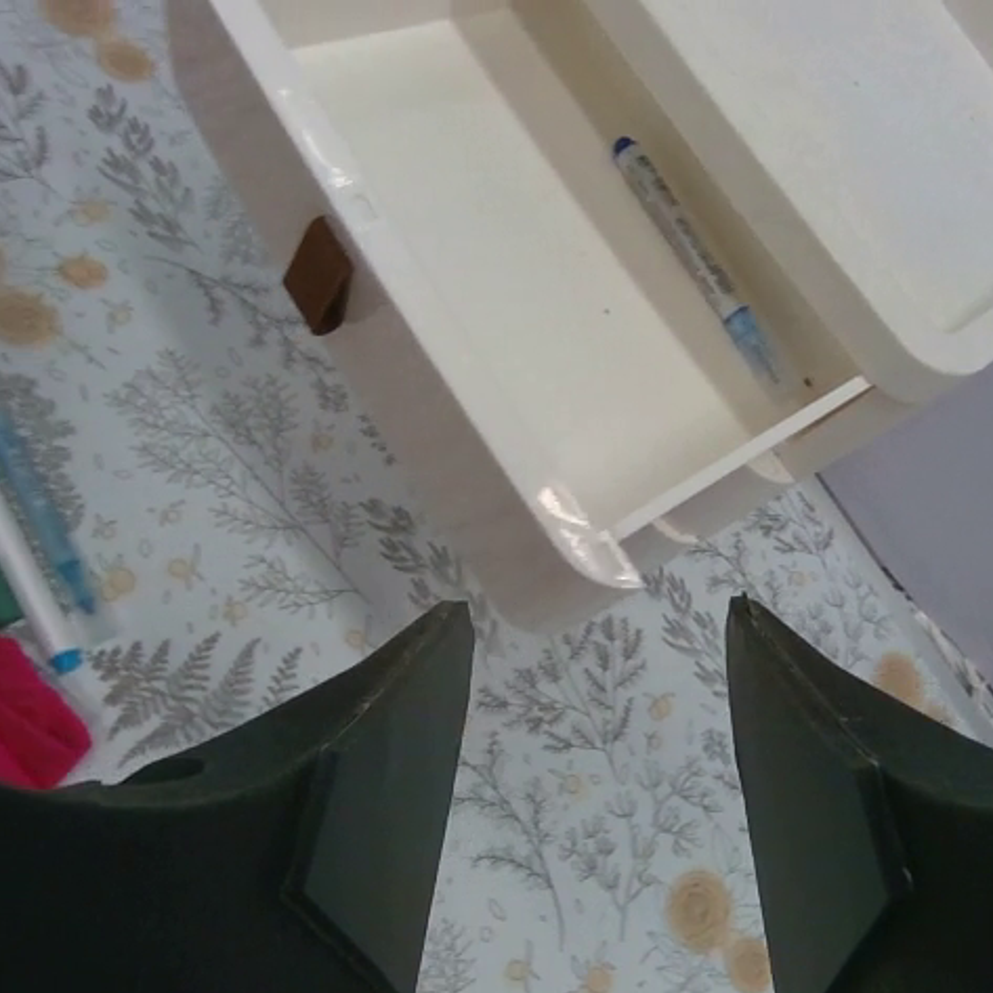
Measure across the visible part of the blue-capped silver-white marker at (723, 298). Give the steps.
Physical size ≈ 13.2 cm
Opposite edges: (619, 141), (787, 393)
Size in pixels = √((787 − 619)² + (393 − 141)²) = 303 px
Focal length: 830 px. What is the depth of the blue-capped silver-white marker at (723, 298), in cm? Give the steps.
Depth = focal length × physical size ÷ size in pixels = 830 × 13.2 ÷ 303 = 36.2 cm
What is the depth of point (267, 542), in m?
0.411
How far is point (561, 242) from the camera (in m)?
0.341
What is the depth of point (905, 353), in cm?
27.4
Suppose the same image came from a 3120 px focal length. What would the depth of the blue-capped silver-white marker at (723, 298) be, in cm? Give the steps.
Depth = focal length × physical size ÷ size in pixels = 3120 × 13.2 ÷ 303 = 135.9 cm
